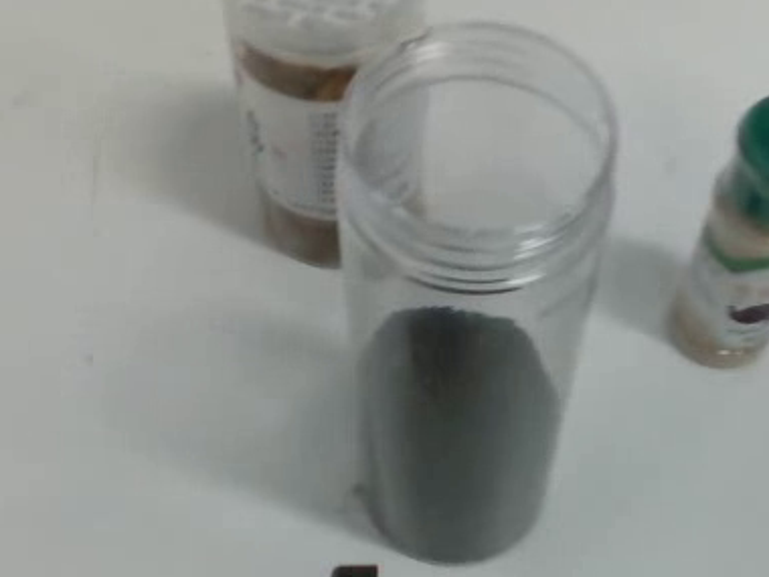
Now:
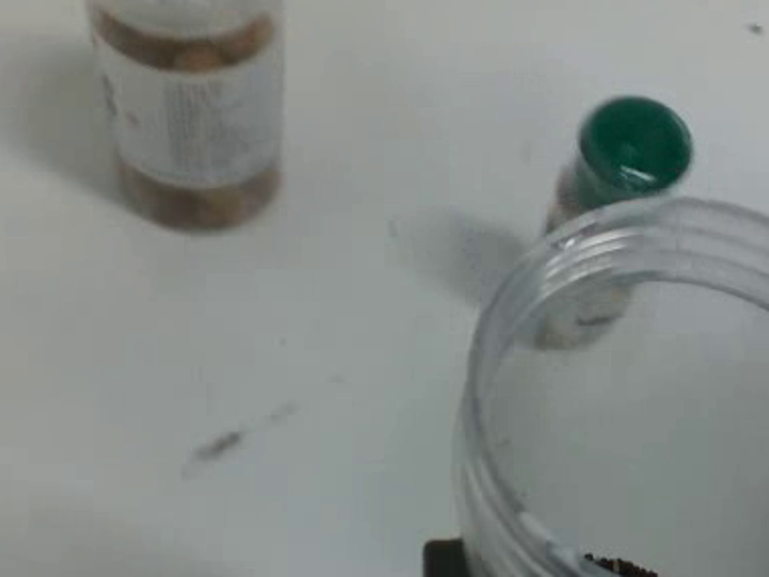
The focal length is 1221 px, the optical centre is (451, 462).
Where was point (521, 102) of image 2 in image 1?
[660, 116]
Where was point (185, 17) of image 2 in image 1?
[330, 43]
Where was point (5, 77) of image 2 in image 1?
[148, 126]
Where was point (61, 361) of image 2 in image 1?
[213, 399]
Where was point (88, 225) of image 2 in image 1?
[233, 264]
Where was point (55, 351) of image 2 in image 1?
[207, 389]
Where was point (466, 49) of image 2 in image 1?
[601, 67]
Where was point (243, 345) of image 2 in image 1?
hidden
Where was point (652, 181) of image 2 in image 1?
out of view
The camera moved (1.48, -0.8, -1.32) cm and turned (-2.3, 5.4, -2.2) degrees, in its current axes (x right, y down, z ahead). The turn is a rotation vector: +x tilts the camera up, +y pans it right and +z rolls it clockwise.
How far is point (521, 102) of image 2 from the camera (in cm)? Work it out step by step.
In image 1: (660, 116)
Lens distortion: small
With the camera's turn undone = (660, 116) rotated by (2.3, -5.4, 2.2) degrees = (559, 73)
Shift in x = 559 - 521 = 38 px
Pixels from centre = 559 - 451 = 108 px
Depth = (focal length * move right - pixels from centre * move ahead) / shift = (1221 * 1.48 - 108 * (-1.32)) / 38 = (1807.08 - (-142.56)) / 38 = 1949.64 / 38 = 51.3 cm
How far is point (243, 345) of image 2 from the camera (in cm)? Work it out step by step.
In image 1: hidden, so can't triangulate
Depth: about 45.5 cm
